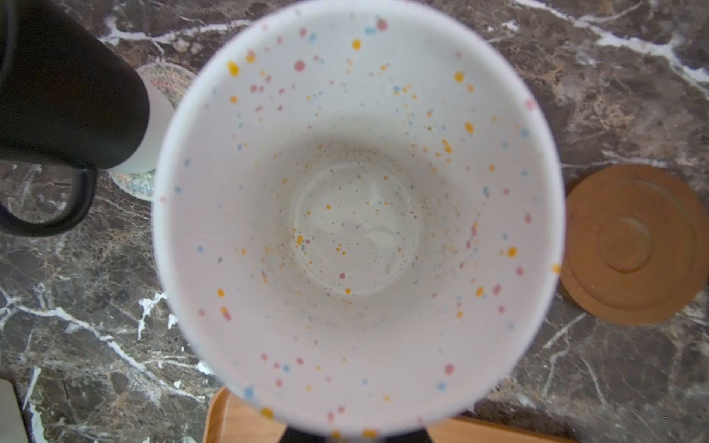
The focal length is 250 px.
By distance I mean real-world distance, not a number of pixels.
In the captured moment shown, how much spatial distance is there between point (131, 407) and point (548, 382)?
339 millimetres

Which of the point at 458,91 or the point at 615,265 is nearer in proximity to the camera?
the point at 458,91

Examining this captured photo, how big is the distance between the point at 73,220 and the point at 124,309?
92mm

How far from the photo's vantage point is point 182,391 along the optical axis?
207 millimetres

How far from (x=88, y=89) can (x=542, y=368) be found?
0.34 m

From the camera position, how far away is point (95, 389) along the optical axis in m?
0.21

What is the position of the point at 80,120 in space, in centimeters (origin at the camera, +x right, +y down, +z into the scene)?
(-14.6, -5.1, 13.4)

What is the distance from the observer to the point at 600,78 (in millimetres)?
193

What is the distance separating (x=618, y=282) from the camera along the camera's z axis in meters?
0.18

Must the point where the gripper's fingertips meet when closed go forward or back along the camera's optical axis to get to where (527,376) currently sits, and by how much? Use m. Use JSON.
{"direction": "forward", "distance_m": 0.098}

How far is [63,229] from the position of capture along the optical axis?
15.0cm

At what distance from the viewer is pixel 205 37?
8.33 inches

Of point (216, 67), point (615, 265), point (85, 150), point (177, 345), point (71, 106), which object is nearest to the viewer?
point (216, 67)

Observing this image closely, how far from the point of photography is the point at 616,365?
18.9cm

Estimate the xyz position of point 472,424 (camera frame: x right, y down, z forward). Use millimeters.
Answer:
(91, 144, 189)

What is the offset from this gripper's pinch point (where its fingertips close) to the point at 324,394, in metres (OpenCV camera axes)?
(-0.006, -0.012, -0.035)

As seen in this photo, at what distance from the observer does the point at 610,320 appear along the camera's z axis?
0.590ft

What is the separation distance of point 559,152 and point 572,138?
14mm

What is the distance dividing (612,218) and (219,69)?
0.26 metres

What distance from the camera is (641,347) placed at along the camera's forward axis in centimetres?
18.8

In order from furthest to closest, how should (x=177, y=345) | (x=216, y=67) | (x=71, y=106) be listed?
1. (x=177, y=345)
2. (x=71, y=106)
3. (x=216, y=67)

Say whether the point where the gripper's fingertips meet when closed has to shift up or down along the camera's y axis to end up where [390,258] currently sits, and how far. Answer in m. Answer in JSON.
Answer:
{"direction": "up", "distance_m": 0.032}

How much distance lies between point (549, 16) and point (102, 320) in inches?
17.12

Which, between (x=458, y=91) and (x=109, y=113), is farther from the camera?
(x=109, y=113)

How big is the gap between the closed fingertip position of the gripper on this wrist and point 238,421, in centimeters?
17.2

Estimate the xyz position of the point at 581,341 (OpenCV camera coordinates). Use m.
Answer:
(0.176, 0.086, 0.191)
